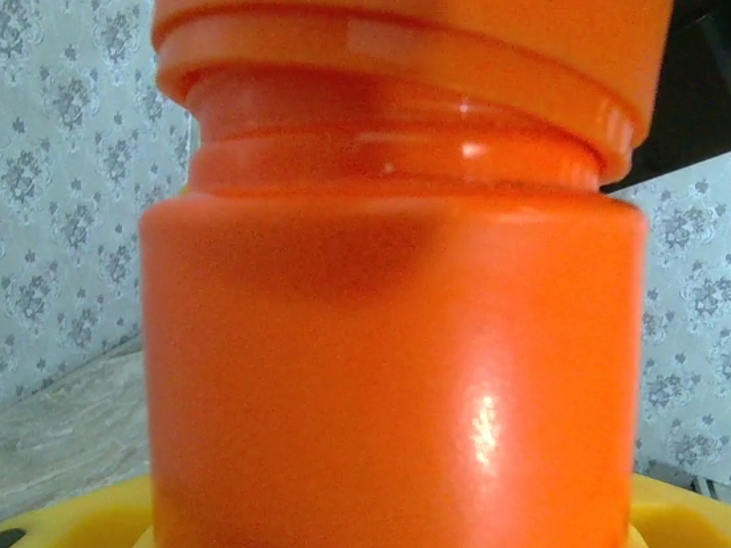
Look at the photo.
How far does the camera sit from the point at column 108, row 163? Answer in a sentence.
The point at column 108, row 163 has a depth from the camera of 59.1 cm.
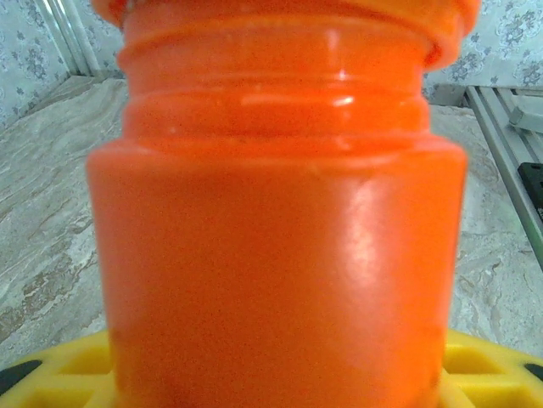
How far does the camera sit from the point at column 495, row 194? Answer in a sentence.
The point at column 495, row 194 has a depth from the camera of 40.1 cm.
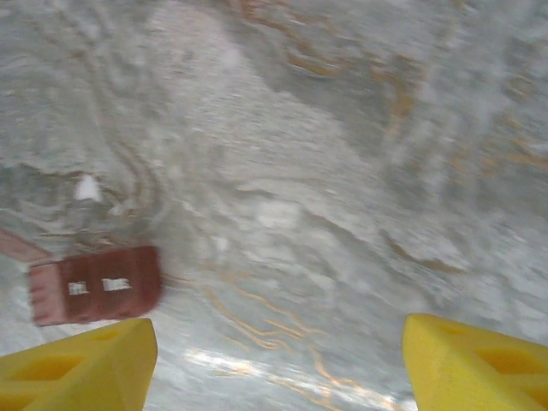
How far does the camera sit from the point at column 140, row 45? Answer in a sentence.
The point at column 140, row 45 has a depth from the camera of 20.9 cm.
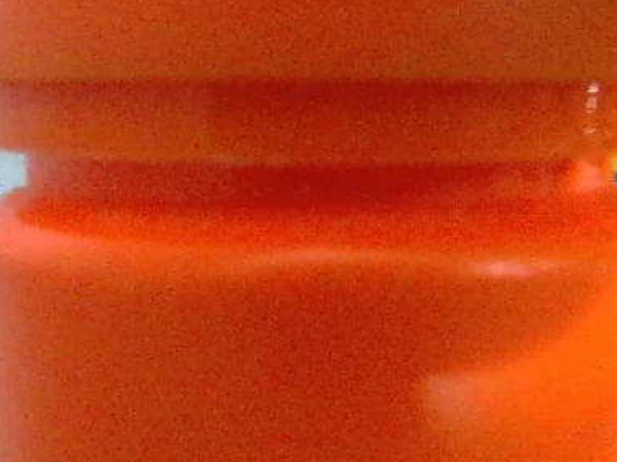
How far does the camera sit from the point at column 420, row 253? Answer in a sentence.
The point at column 420, row 253 has a depth from the camera of 4.3 cm.
